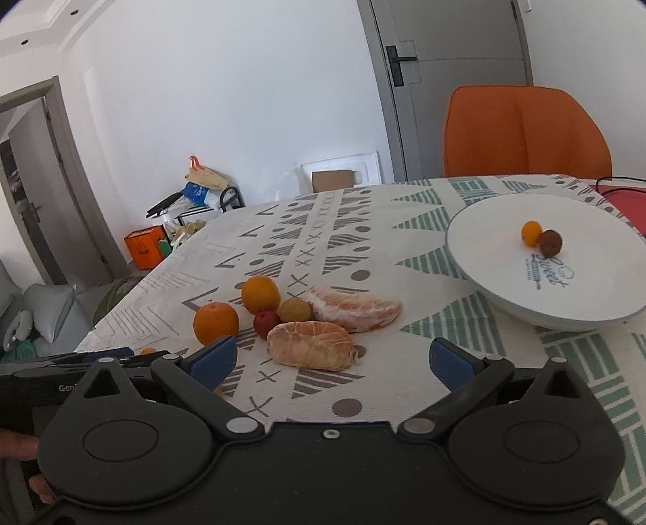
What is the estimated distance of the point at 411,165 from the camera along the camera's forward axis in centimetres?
156.8

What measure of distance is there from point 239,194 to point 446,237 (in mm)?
1836

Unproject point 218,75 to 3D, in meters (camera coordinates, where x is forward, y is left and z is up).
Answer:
(1.465, 0.687, 1.162)

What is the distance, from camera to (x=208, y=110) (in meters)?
1.602

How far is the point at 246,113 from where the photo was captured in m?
1.586

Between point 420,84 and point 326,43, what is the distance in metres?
0.549

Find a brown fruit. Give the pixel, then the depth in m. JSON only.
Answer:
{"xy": [551, 242], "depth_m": 0.224}

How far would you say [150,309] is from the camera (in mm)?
323

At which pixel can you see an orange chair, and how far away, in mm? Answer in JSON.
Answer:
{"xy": [525, 128], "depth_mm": 585}

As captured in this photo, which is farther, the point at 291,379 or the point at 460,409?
the point at 291,379

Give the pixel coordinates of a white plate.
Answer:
(505, 290)

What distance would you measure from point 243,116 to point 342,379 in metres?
1.796

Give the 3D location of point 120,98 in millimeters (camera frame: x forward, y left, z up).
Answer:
(1594, 1598, 1275)

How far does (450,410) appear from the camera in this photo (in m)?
0.060

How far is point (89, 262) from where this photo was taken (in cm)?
211.9

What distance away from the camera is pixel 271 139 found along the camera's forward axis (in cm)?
165.3

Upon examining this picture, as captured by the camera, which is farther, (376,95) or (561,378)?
(376,95)

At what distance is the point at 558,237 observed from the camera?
0.221 meters

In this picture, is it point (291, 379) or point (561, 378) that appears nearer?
point (561, 378)

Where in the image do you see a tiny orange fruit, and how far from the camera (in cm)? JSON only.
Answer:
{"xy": [531, 232], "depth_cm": 24.5}

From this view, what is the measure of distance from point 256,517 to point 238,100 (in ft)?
6.265
